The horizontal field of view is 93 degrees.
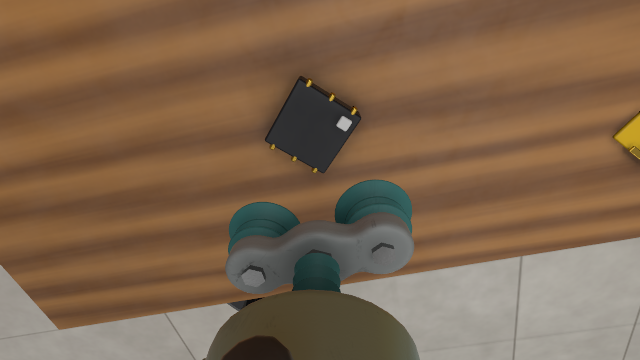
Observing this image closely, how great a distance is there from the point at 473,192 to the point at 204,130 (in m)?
0.262

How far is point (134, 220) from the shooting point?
318 mm

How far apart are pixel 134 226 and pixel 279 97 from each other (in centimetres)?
21.1

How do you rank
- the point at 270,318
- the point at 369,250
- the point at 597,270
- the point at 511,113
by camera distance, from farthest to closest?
the point at 597,270, the point at 511,113, the point at 369,250, the point at 270,318

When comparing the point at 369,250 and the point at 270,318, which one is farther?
the point at 369,250

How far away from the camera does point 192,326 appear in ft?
5.407

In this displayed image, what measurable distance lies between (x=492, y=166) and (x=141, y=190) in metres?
0.341

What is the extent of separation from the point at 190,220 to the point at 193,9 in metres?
0.196

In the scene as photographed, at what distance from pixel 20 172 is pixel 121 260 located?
0.420 ft

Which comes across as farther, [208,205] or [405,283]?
[405,283]

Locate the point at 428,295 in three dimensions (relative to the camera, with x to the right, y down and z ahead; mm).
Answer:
(545, 580, 1521)

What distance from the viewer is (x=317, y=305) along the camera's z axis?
2.42 inches

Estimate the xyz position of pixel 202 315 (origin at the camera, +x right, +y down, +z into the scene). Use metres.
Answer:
(-0.624, 0.719, 1.609)

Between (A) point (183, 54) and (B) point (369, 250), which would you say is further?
(A) point (183, 54)

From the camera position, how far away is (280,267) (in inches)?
4.38

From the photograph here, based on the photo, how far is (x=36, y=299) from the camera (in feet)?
1.220

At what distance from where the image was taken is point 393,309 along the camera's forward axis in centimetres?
156.8

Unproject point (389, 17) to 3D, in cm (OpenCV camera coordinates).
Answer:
(5.3, -12.4, 23.1)

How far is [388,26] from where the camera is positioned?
23.4 centimetres

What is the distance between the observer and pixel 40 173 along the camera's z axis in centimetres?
29.5

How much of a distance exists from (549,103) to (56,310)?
58.6cm

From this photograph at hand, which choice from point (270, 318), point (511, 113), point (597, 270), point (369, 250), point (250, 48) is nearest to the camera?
point (270, 318)

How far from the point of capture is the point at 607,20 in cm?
23.0
